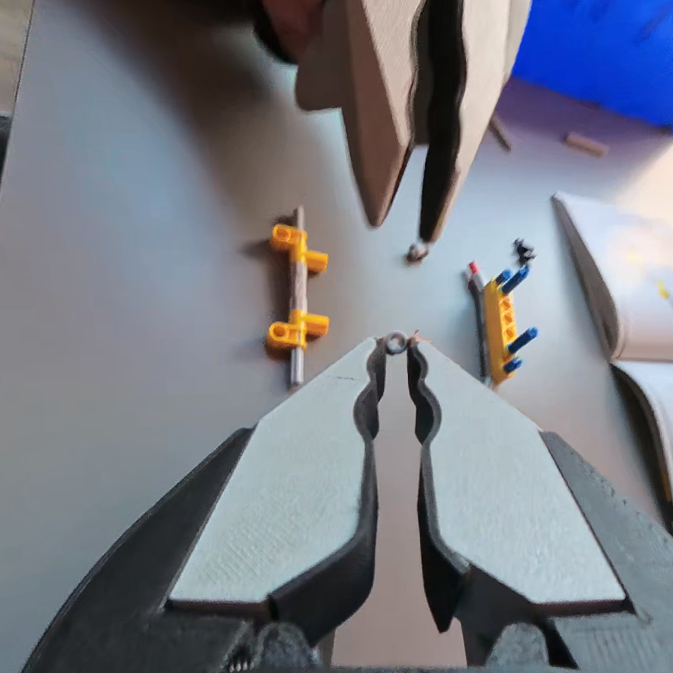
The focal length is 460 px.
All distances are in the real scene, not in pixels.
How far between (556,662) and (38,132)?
239 mm

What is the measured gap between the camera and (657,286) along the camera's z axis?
10.47 inches

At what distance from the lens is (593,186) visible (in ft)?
1.070

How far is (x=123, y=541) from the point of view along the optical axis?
0.074 m

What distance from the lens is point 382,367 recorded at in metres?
0.129

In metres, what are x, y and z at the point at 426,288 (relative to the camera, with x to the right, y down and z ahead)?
(0.048, -0.022, 0.230)

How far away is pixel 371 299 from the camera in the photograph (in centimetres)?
21.7

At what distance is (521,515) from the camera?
0.070 metres

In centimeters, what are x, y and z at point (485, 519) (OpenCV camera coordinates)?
(2.5, 3.0, 7.0)

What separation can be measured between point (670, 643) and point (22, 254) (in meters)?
0.208

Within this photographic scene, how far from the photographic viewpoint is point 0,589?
0.132 meters

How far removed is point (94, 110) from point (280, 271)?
100 millimetres

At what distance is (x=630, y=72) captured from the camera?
35.6cm

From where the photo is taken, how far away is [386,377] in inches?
7.84

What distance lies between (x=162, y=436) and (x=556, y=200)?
277 mm

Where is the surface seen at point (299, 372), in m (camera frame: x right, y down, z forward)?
(-0.012, 0.016, 0.182)
